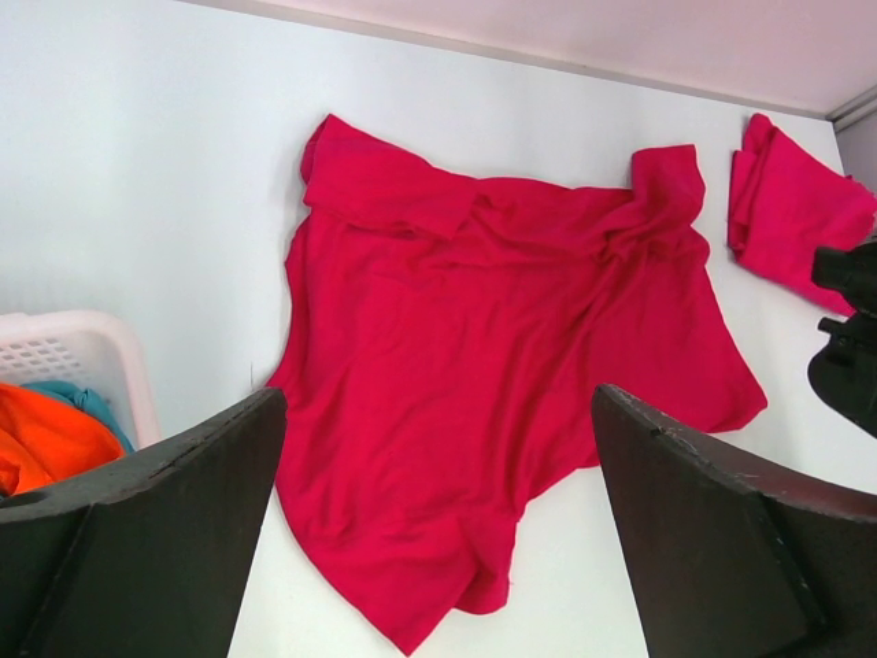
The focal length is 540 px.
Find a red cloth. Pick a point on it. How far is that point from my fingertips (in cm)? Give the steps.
Where the fingertips would meet: at (436, 396), depth ≈ 14.9 cm
Red cloth: at (467, 307), depth ≈ 55.5 cm
Ahead = object depth − fingertip depth = 55.5 − 14.9 = 40.6 cm
Right of the fingertips ≈ 2.7 cm
Down from the fingertips ≈ -4.4 cm
Total distance = √(ahead² + right² + down²) = √(40.6² + 2.7² + (-4.4)²) = 40.9 cm
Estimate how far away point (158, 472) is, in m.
0.086
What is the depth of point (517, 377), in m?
0.551
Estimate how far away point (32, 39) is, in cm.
48.5
